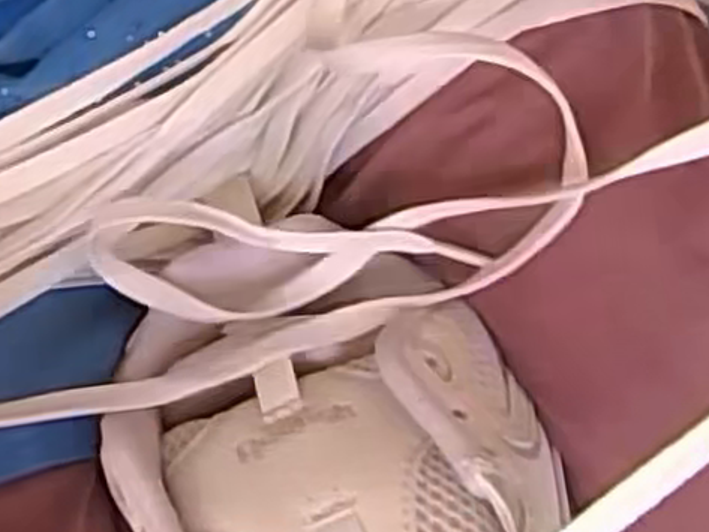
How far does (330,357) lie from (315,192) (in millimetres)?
61

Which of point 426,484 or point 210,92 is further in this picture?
point 210,92

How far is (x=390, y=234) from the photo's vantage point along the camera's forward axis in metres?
0.283

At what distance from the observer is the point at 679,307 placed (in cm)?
27.0

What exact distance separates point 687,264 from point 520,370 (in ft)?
0.165

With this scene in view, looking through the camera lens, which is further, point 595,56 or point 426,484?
point 595,56

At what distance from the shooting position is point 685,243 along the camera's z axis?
0.273 meters

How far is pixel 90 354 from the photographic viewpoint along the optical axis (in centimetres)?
31.2

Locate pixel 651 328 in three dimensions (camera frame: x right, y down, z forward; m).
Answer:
(0.072, 0.014, 0.269)

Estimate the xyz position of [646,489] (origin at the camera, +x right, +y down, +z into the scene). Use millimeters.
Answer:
(56, 43, 219)

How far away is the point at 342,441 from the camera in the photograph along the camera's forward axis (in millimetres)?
258

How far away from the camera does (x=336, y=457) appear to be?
25.5 cm

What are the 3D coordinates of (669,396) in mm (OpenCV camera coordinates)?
(74, 30, 264)

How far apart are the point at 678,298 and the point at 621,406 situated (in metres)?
0.030

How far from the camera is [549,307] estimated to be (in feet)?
0.910

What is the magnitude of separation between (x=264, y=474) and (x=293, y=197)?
10.2 centimetres

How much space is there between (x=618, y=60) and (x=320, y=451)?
0.133 m

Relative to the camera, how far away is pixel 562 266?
0.907ft

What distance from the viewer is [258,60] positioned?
29.1 cm

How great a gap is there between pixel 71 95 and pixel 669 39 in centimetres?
16.6
